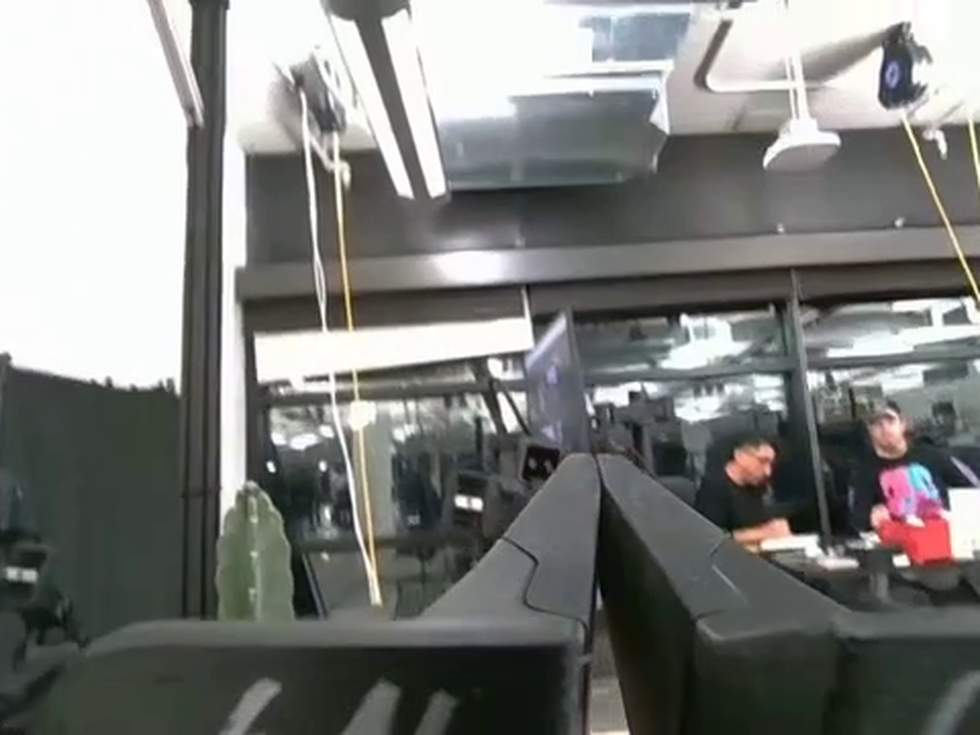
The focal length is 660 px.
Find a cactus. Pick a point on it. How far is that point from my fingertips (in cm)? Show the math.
Where the fingertips would meet: pixel (605, 483), depth ≈ 10.9 cm
Cactus: pixel (256, 584), depth ≈ 62.0 cm
Forward = object depth - fingertip depth = 62.0 - 10.9 = 51.1 cm
Right of the fingertips ≈ -27.9 cm
Down from the fingertips ≈ 18.4 cm
Straight-line distance = √(forward² + right² + down²) = √(51.1² + (-27.9)² + 18.4²) = 61.1 cm
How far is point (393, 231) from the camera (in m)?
3.961
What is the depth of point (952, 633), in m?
0.036
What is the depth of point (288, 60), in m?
3.083
